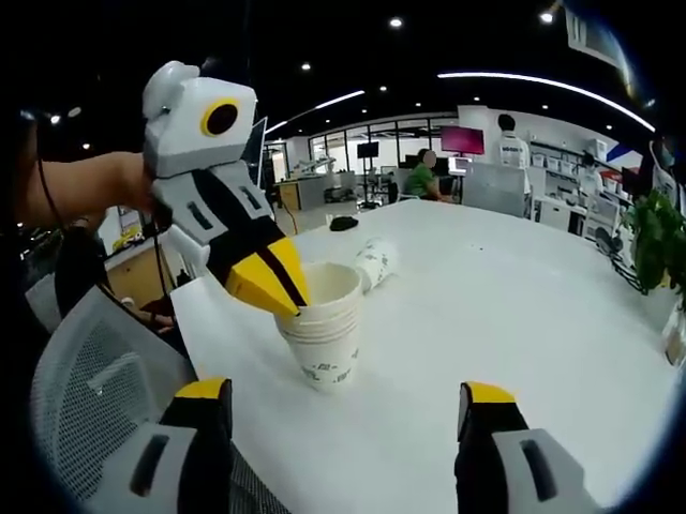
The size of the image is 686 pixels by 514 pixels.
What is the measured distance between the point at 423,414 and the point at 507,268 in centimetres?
39.1

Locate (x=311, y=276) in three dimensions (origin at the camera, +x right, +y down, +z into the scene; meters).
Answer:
(-0.030, 0.001, 0.205)

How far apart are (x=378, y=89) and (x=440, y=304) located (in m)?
4.59

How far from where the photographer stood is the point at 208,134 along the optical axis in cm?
10.4

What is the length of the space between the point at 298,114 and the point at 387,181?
2654 millimetres

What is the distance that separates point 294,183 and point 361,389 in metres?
4.93

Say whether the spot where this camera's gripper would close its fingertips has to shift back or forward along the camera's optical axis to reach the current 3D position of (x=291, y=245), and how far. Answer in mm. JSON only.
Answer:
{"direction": "forward", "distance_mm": 27}

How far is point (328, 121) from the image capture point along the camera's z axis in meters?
4.90

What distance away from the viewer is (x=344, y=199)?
4994 millimetres

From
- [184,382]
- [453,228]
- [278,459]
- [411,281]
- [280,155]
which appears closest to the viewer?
[278,459]

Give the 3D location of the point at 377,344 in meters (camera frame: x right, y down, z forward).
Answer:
(0.041, 0.083, 0.265)

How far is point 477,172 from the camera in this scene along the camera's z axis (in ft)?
4.16

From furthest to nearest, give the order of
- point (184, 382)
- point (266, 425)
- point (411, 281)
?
1. point (411, 281)
2. point (184, 382)
3. point (266, 425)

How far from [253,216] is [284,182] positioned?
508.0 cm

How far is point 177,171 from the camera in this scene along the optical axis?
109 millimetres

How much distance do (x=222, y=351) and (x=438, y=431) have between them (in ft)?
0.91

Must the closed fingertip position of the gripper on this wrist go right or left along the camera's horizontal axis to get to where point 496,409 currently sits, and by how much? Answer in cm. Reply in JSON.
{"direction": "right", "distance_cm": 5.2}

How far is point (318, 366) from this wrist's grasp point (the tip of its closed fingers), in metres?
0.07

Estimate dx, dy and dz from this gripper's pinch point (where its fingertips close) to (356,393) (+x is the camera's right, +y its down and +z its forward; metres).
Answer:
(0.001, 0.063, 0.077)

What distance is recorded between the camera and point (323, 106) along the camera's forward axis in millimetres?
3880

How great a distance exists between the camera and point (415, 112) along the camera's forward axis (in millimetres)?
4301

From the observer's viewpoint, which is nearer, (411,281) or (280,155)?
(411,281)

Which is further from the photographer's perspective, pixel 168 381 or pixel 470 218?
pixel 470 218

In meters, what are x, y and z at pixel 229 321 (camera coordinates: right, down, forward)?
(-0.184, 0.074, 0.327)

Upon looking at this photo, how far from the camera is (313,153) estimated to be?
5.34 meters

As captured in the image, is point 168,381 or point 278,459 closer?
point 278,459

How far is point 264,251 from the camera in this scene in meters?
0.14
